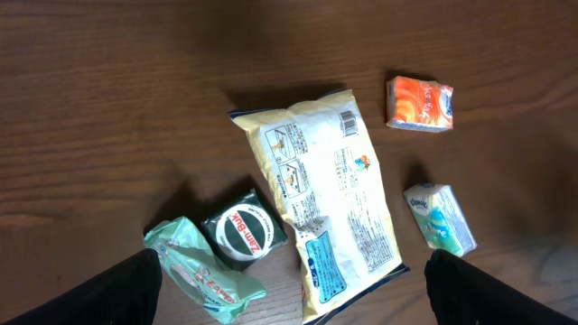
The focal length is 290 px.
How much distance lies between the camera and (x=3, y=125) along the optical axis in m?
0.27

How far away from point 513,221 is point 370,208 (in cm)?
21.6

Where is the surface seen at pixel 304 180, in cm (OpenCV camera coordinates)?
(1.2, 1.5, 26.6)

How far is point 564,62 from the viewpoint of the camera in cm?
39.1

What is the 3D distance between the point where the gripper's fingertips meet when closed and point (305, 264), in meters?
0.18

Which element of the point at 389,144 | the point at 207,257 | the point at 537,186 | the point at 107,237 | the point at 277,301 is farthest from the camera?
the point at 537,186

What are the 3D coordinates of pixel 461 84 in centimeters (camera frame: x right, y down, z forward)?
(21.2, -9.8, 36.2)

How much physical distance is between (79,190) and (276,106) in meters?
0.21

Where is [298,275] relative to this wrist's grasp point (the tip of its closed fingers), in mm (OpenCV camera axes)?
(9, 90, 226)

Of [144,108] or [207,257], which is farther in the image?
[144,108]

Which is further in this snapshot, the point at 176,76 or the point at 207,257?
the point at 176,76

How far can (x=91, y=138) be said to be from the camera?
0.28m

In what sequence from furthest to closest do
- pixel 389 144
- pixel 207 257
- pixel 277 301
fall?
pixel 389 144 > pixel 277 301 > pixel 207 257

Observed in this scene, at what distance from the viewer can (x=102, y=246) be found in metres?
0.28

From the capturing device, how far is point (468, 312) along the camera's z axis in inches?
2.70

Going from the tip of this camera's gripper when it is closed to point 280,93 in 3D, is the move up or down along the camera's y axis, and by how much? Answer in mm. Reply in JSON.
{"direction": "up", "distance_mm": 109}

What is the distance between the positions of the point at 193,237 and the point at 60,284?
148 mm

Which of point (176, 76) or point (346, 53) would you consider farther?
point (346, 53)

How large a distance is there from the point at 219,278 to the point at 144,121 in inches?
6.70

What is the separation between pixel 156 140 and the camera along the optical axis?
0.967ft

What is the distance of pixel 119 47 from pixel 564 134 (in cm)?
55.3

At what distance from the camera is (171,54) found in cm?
29.9

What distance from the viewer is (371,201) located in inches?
11.90

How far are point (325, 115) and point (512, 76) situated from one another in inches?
11.10

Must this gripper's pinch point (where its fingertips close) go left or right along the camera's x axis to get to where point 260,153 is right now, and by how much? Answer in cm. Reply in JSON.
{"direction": "left", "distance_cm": 2.7}

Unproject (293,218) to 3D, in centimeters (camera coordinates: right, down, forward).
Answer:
(0.2, 4.9, 26.4)

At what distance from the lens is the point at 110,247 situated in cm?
28.5
